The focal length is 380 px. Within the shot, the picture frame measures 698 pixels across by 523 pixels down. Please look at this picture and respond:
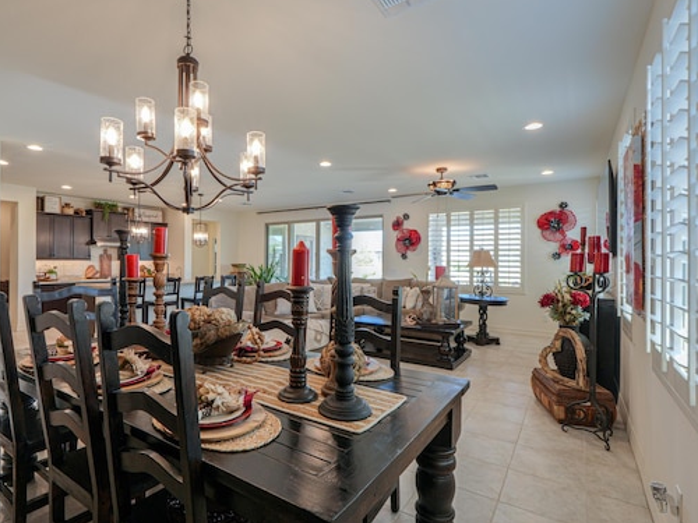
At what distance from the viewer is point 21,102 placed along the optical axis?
9.17 feet

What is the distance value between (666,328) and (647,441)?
112 cm

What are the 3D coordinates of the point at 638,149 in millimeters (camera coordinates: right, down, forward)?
(1589, -622, 2304)

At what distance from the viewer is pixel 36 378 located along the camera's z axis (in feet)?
4.18

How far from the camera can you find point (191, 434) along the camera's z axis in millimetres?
929

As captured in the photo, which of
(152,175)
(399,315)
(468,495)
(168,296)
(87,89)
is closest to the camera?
(399,315)

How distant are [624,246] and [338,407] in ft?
8.72

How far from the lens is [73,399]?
4.44 feet

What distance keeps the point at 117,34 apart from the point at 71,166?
3.65 m

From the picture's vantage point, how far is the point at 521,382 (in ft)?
13.5

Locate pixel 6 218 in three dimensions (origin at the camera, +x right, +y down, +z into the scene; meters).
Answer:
(-6.14, -0.78, 6.19)

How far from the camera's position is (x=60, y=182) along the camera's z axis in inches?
222

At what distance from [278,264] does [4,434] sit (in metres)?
7.64

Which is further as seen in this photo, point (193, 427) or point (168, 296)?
point (168, 296)

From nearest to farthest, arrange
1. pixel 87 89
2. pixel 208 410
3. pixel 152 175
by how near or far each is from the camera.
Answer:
pixel 208 410 < pixel 87 89 < pixel 152 175

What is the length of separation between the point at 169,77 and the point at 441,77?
1.89 meters

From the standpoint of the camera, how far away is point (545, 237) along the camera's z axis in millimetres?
6505

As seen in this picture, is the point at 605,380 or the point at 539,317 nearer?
the point at 605,380

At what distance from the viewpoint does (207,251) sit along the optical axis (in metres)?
9.22

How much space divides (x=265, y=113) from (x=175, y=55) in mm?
1045

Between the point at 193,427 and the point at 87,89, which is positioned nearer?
the point at 193,427

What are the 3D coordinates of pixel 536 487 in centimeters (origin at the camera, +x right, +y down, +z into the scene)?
(104, 127, 228)

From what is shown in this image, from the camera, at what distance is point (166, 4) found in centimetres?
179
